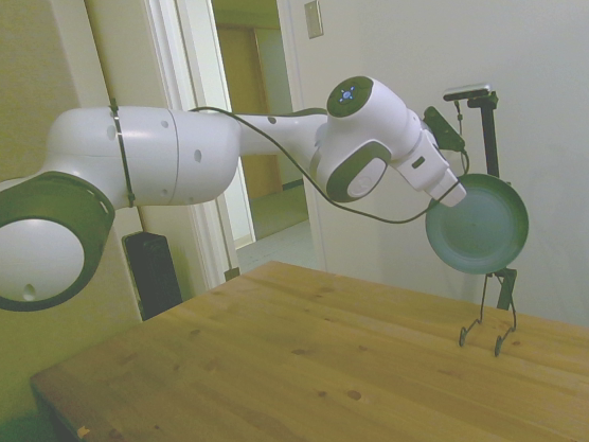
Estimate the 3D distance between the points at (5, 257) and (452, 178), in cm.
54.1
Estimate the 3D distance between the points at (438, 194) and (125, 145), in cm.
44.0
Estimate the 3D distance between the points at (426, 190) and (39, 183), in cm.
49.1
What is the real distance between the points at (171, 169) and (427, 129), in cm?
38.3
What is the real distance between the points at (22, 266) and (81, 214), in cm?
5.8
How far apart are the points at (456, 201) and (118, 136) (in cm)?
49.1
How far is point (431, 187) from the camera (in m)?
0.64
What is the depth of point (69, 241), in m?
0.34
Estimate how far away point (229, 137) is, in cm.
47.7
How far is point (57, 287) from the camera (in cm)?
34.1
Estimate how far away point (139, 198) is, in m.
0.43
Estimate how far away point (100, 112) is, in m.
0.41
